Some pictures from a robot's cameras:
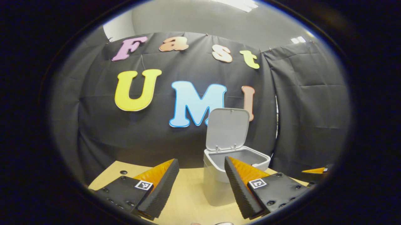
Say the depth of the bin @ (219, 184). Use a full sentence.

The scene depth at the bin @ (219, 184) is 250 millimeters.

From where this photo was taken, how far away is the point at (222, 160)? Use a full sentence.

The distance between the camera and the point at (222, 160) comes out to 415 millimeters.

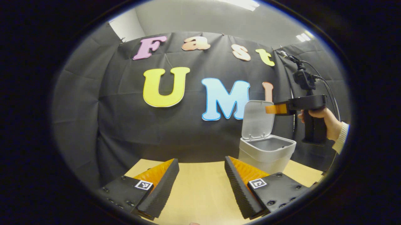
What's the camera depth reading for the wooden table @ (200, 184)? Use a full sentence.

Along the camera's viewing axis, the wooden table @ (200, 184) is 421 millimeters out.

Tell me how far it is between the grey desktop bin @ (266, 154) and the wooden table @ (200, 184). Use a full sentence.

The distance from the grey desktop bin @ (266, 154) to the wooden table @ (200, 184) is 389 millimeters.

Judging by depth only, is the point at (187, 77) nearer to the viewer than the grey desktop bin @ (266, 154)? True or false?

False

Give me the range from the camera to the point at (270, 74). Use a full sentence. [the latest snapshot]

The z-distance from the camera to the point at (270, 74) is 746 millimeters.

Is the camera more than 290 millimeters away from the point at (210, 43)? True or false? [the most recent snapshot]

True

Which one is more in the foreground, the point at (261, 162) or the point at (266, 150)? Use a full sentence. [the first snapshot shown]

Of the point at (261, 162) and the point at (266, 150), the lower depth value goes to the point at (261, 162).

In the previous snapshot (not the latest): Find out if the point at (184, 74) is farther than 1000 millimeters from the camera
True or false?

False

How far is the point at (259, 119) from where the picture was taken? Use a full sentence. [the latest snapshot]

In camera coordinates, the point at (259, 119) has a depth of 454 millimeters.

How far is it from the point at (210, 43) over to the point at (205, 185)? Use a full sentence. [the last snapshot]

Between the point at (210, 43) and the point at (205, 185), the distance is 1186 millimeters.

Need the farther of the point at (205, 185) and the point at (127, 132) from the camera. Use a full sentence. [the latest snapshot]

Of the two, the point at (205, 185) and the point at (127, 132), the farther is the point at (127, 132).

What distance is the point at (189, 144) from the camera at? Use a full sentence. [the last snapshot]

The distance from the camera to the point at (189, 144) is 652 millimeters.

